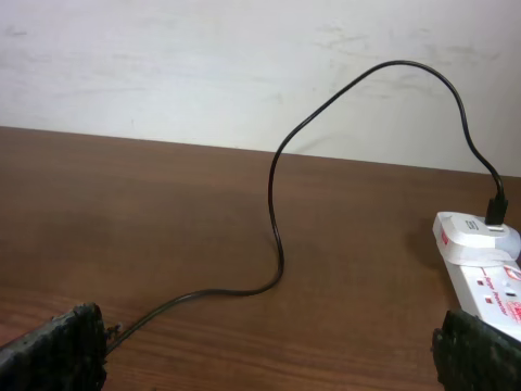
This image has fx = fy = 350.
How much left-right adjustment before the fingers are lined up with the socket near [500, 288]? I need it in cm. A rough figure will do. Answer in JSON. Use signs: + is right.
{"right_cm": 20}

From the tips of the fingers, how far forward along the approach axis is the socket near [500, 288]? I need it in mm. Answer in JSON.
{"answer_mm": 183}

